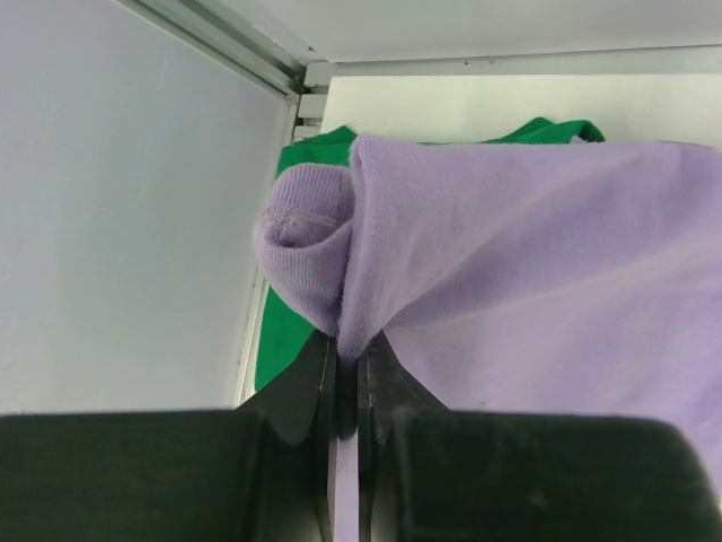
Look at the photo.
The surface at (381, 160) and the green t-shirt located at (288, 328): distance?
10.9 inches
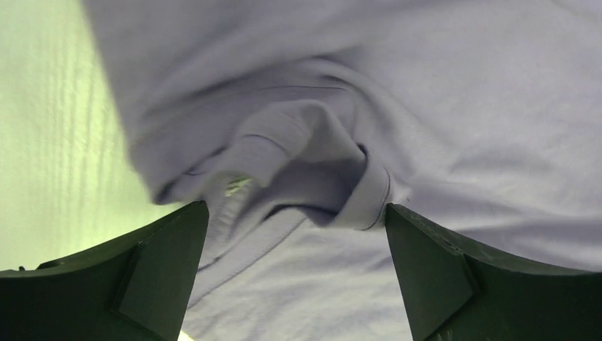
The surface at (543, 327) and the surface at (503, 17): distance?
6.2 inches
